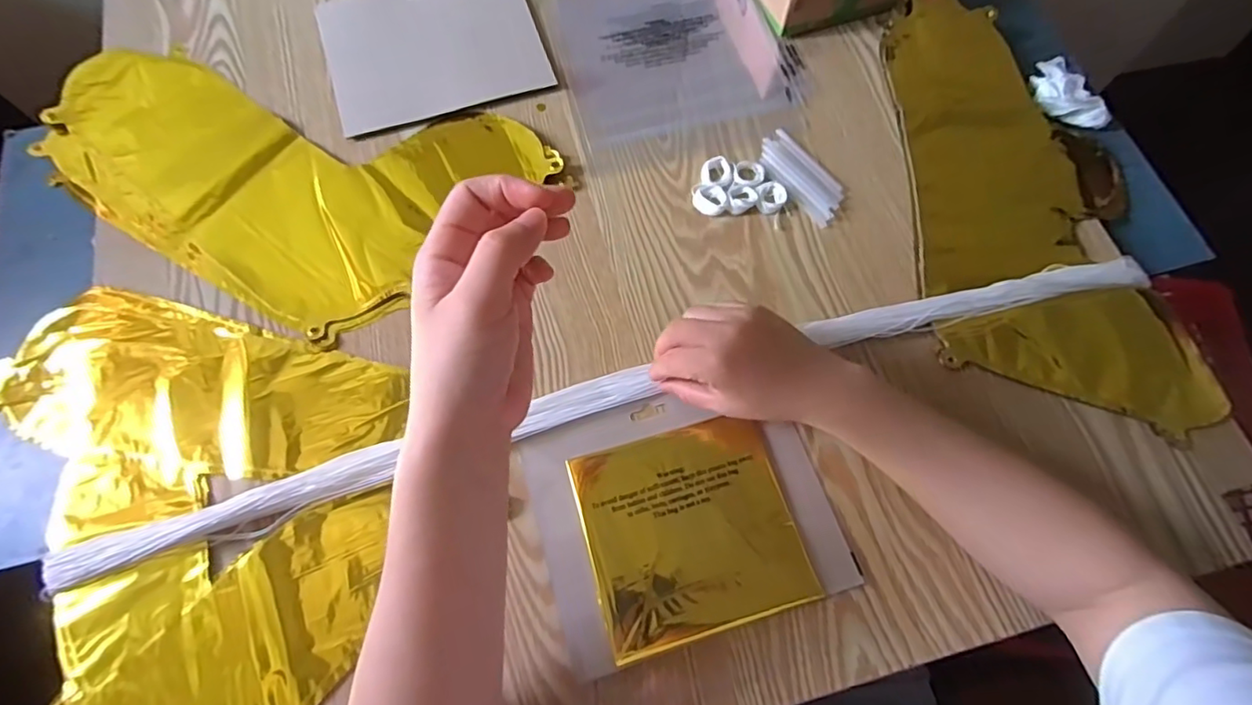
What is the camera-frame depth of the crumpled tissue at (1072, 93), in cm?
52.9
